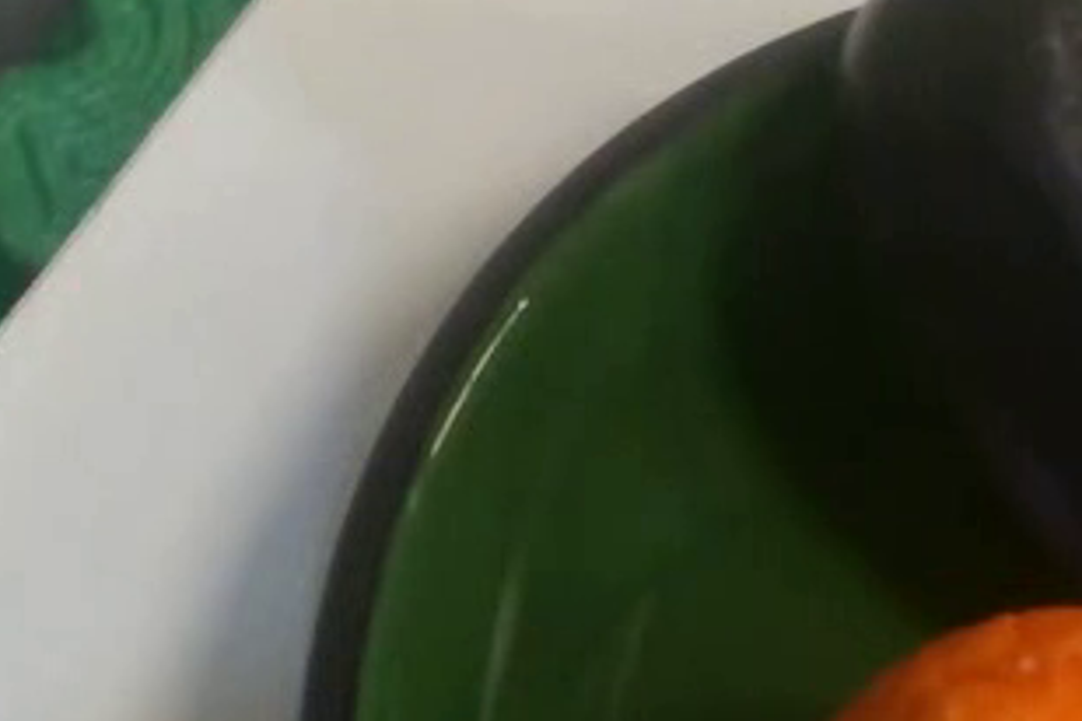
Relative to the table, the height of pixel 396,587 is 2.9 centimeters.
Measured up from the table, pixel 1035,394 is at 3.2 centimeters.
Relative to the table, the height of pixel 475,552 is 2.1 centimeters.
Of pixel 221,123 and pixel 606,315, pixel 221,123 is lower.
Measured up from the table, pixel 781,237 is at 1.9 centimeters.
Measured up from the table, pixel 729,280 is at 1.6 centimeters.
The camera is 21.9 centimeters above the table.
